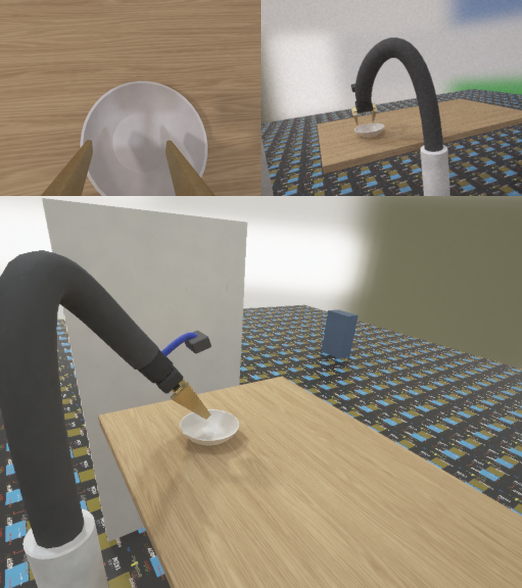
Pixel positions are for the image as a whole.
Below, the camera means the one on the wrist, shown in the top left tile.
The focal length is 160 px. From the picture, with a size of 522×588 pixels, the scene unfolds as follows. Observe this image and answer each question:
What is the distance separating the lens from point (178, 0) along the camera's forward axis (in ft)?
0.95

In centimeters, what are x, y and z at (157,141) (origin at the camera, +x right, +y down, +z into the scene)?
(3.4, 5.5, 20.4)

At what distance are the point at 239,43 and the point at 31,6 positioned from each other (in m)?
0.35

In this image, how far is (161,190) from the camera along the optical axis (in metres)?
0.17

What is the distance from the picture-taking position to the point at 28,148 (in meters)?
0.20

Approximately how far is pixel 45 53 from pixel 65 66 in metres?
0.04

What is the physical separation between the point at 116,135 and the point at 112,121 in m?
0.02

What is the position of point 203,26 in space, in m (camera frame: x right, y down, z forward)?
(0.123, -0.120, 0.273)

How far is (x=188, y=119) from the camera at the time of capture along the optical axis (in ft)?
0.63

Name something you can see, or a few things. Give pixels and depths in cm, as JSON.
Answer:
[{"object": "bowl", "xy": [141, 139], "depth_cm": 20.3}]

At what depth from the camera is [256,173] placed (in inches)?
7.91

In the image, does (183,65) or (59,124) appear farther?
(183,65)

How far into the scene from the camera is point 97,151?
183mm

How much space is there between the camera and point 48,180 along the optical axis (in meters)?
0.19

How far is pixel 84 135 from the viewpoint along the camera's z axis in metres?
0.17

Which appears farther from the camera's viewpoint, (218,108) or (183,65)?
(183,65)

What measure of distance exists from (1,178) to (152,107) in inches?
7.63

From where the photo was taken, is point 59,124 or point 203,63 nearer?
point 59,124
